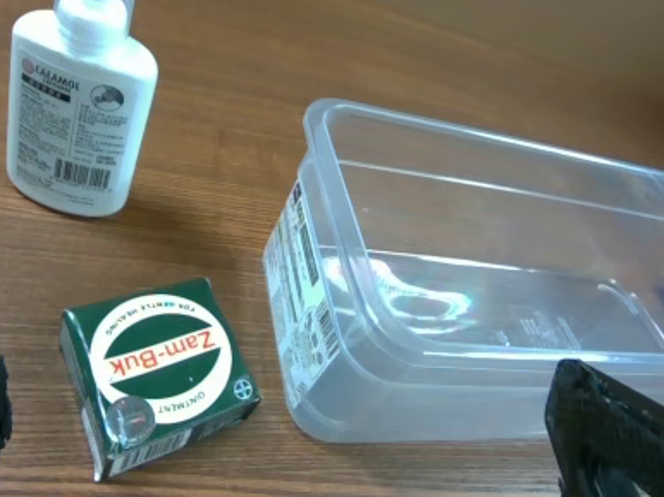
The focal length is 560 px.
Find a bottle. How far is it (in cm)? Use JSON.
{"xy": [83, 69], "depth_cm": 22.5}
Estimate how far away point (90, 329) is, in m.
0.217
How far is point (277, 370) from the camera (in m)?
0.264
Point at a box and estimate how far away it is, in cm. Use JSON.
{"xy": [155, 367], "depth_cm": 21.5}
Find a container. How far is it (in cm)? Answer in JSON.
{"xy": [484, 255], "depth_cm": 36.3}
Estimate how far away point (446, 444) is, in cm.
26.8
